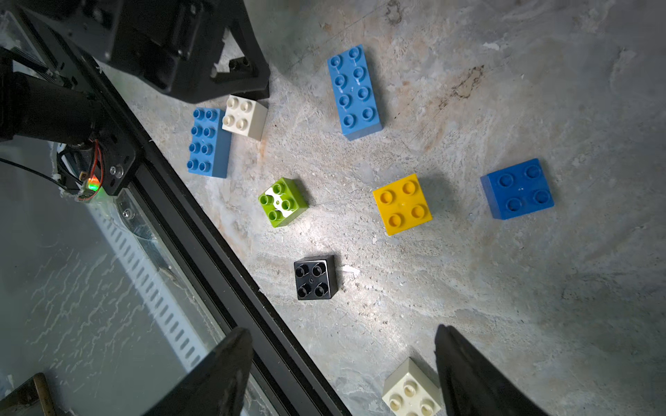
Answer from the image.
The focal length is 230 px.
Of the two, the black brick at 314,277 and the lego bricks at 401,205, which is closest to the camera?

the lego bricks

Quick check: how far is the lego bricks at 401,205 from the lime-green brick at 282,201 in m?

0.101 m

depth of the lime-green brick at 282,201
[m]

0.202 m

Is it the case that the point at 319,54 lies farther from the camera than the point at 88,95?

no

